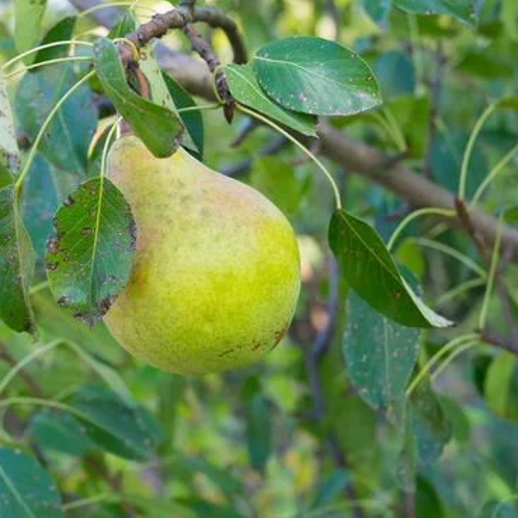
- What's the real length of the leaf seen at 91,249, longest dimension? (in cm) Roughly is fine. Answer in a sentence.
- The maximum extent of the leaf seen at 91,249 is roughly 5 centimeters.
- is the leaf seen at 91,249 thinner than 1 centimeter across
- No.
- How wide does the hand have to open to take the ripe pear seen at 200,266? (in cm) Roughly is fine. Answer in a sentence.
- The real width of the ripe pear seen at 200,266 is roughly 8 centimeters.
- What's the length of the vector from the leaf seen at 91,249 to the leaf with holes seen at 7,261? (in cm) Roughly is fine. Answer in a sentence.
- The actual distance between the leaf seen at 91,249 and the leaf with holes seen at 7,261 is close to 4 centimeters.
